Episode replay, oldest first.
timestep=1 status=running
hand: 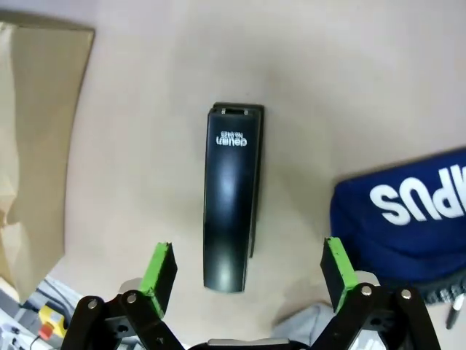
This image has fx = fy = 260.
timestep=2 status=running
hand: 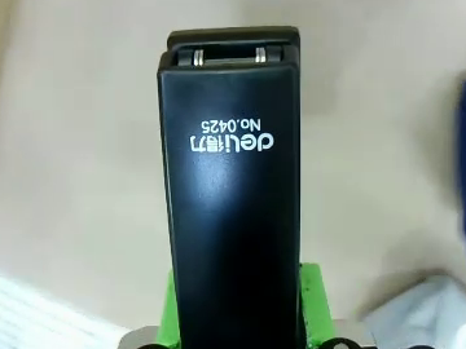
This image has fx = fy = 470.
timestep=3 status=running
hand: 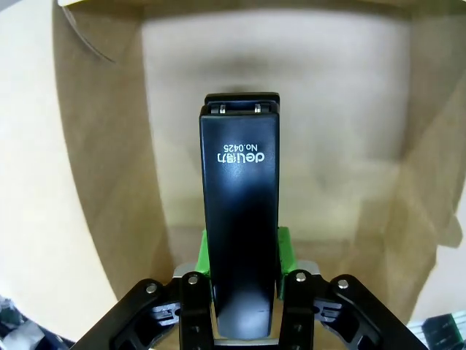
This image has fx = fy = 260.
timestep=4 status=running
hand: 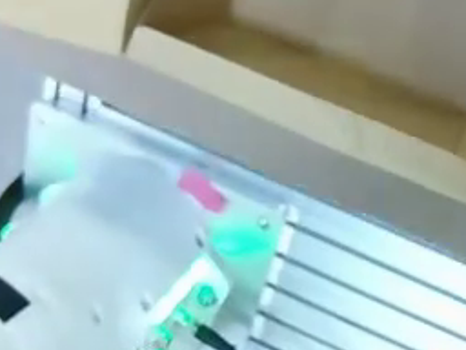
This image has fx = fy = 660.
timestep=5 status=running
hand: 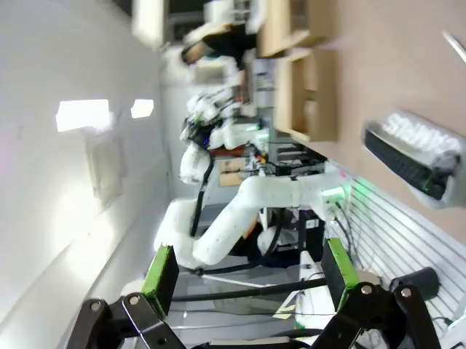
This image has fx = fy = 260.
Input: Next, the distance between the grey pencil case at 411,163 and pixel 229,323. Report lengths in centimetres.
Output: 368.0 centimeters
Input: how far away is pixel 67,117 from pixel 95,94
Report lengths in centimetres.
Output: 71.4 centimeters
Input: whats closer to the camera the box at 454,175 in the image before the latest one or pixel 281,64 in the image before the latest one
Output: the box at 454,175 in the image before the latest one
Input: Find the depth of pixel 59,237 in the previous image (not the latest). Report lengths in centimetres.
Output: 43.9 centimeters
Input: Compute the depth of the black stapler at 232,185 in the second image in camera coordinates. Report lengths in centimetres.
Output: 9.4 centimeters
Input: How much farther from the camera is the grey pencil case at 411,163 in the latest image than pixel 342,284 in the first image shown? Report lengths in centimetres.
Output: 15.6 centimeters
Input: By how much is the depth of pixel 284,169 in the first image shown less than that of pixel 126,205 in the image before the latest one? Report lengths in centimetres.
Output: 31.2 centimeters
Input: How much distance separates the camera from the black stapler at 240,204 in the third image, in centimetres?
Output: 9.8 centimeters
